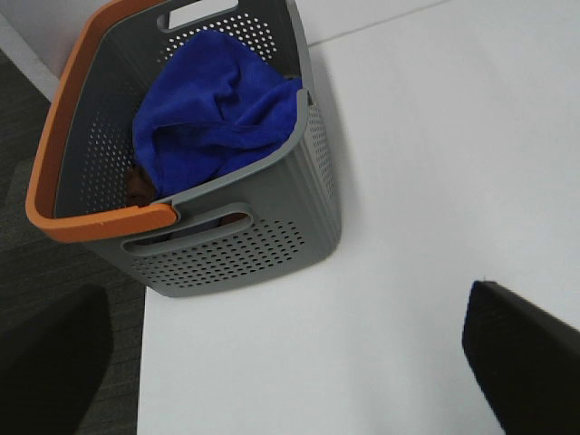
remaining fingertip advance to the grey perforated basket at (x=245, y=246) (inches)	11
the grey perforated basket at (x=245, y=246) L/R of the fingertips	left
